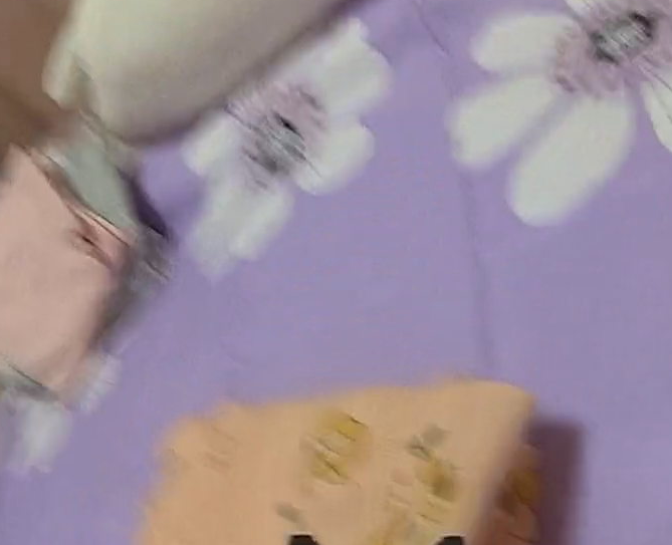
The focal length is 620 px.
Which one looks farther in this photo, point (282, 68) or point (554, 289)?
point (282, 68)

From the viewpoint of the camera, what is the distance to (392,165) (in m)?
0.39

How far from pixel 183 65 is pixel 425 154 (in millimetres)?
275

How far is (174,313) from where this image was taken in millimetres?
496

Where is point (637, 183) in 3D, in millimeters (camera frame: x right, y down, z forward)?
(124, -42, 237)

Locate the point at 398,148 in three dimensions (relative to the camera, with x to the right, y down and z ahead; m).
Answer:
(0.039, -0.082, 0.400)

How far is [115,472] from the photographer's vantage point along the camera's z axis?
0.40m

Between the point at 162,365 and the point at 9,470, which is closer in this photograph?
the point at 162,365

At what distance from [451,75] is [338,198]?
11.7cm

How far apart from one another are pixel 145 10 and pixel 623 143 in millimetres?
415

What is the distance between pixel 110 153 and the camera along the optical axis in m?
0.63

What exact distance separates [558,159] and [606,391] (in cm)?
13.4

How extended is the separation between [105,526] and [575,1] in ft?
1.54

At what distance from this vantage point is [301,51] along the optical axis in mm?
518

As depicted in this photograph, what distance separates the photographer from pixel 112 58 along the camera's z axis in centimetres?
53.8

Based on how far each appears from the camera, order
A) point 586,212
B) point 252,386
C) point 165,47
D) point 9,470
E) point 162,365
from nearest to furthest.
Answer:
point 586,212 → point 252,386 → point 162,365 → point 165,47 → point 9,470

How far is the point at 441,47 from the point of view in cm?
44.1

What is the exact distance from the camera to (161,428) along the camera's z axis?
39.1cm

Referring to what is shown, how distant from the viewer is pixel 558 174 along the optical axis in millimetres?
276

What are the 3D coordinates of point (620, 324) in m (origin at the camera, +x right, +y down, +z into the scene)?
(0.099, 0.015, 0.201)

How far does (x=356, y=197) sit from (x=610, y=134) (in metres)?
0.17

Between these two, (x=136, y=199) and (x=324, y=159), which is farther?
(x=136, y=199)

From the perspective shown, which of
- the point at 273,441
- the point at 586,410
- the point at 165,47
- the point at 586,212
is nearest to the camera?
the point at 586,410
